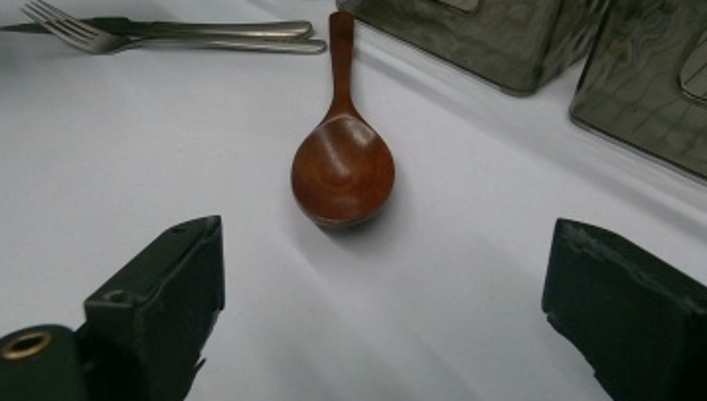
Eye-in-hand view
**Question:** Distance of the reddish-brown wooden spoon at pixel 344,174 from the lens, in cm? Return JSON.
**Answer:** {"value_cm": 17.0}

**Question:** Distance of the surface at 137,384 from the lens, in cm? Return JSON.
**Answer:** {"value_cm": 6.0}

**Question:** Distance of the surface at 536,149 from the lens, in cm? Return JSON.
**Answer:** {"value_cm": 19.0}

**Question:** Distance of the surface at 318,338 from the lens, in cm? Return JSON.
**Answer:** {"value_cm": 13.6}

